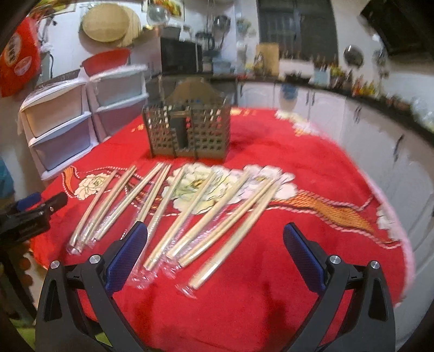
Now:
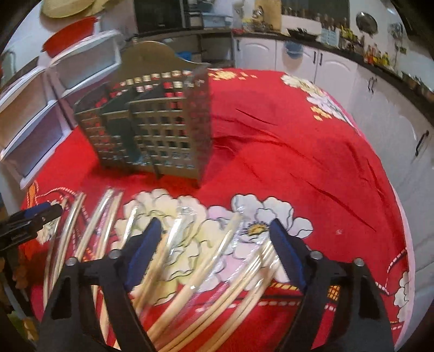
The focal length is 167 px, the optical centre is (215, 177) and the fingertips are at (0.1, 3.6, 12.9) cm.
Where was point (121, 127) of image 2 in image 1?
[178, 124]
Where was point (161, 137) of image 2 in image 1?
[206, 130]
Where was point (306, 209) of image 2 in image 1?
[290, 171]
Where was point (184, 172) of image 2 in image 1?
[214, 154]
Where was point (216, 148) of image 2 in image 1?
[231, 147]
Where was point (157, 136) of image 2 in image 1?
[203, 130]
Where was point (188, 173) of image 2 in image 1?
[217, 155]
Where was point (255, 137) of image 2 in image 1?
[255, 142]
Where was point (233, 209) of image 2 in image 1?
[245, 170]
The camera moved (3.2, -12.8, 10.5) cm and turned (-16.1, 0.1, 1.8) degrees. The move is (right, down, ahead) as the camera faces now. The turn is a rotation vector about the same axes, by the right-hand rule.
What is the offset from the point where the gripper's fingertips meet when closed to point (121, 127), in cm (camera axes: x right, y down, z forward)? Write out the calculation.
Same point in image 1: (178, 124)
Lens distortion: large, but it has little effect on this depth
Corrected for the turn = (178, 124) rotated by (16.1, -0.1, -1.8) degrees = (170, 67)
Shift in y = 67 - 127 = -60 px
Pixels from centre = 67 - 177 = -110 px
Depth = (focal length × move down - pixels from centre × move ahead) / shift = (167 × (-12.8) - (-110) × 10.5) / (-60) = (-2137.6 - (-1155)) / (-60) = -982.6 / (-60) = 16.4 cm
Right of the camera ≈ -10.9 cm
Down from the camera ≈ -5.8 cm
From the fingertips = (right, down, depth) - fingertips = (-10.9, -5.8, 16.4) - (0.1, 3.6, 12.9) = (-11.0, -9.4, 3.5) cm
Between the fingers? no
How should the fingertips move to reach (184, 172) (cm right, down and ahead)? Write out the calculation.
Same point in image 1: (214, 154)
Lens distortion: small
Corrected for the turn = (214, 154) rotated by (16.1, -0.1, -1.8) degrees = (212, 103)
Shift in y = 103 - 172 = -69 px
Pixels from centre = 103 - 177 = -74 px
Depth = (focal length × move down - pixels from centre × move ahead) / shift = (167 × (-12.8) - (-74) × 10.5) / (-69) = (-2137.6 - (-777)) / (-69) = -1360.6 / (-69) = 19.7 cm
Right of the camera = (x - centre x) × depth / focal length = (184 - 215) × 19.7 / 167 = -3.7 cm
Down from the camera = (y - centre y) × depth / focal length = (172 - 177) × 19.7 / 167 = -0.6 cm
From the fingertips = (right, down, depth) - fingertips = (-3.7, -0.6, 19.7) - (0.1, 3.6, 12.9) = (-3.8, -4.2, 6.8) cm
Between the fingers? no
